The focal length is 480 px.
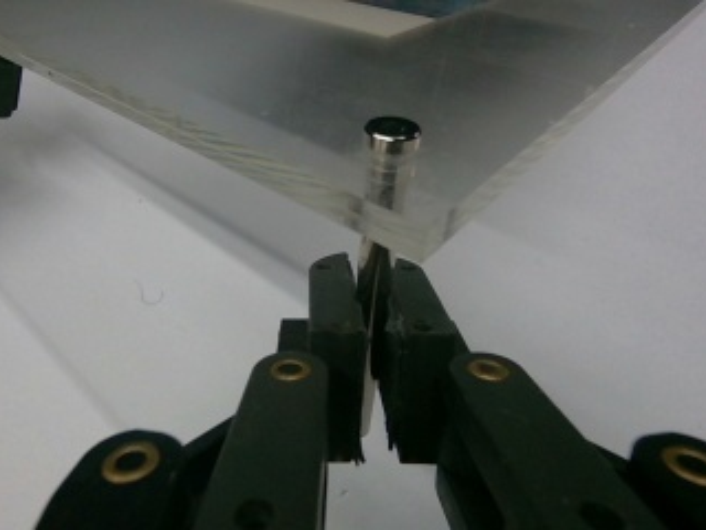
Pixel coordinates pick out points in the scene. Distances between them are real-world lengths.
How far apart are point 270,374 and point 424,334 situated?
0.02m

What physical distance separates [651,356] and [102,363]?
0.17m

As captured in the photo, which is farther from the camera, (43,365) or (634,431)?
(43,365)

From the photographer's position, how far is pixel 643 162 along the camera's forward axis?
0.19 m

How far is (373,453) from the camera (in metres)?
0.13

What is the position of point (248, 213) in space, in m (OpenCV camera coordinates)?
(-0.043, -0.021, 0.195)

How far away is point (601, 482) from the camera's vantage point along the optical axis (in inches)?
2.04

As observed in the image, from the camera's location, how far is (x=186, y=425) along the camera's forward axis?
142 mm

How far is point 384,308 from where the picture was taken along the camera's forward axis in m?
0.09

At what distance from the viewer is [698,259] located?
0.532 ft

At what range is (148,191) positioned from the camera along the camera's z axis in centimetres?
21.0

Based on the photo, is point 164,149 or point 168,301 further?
point 164,149

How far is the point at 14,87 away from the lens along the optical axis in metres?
0.21

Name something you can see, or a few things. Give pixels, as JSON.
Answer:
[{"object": "plate", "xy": [219, 76]}]

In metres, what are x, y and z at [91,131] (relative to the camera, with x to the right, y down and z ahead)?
(-0.138, -0.071, 0.244)

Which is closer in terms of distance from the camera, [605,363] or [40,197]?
[605,363]

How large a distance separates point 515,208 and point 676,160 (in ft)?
0.22
